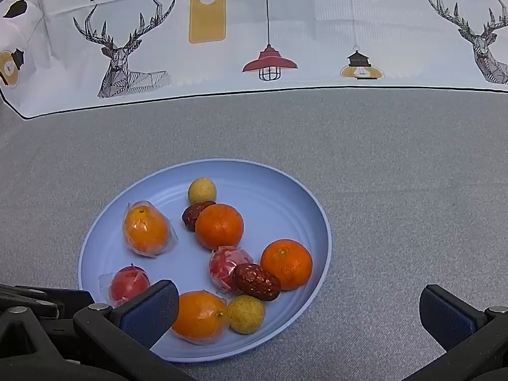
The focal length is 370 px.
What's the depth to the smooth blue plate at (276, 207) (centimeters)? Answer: 32.6 centimeters.
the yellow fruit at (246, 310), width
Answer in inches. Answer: 1.0 inches.
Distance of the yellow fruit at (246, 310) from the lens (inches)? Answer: 9.1 inches.
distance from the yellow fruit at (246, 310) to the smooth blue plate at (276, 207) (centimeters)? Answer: 11.6 centimeters.
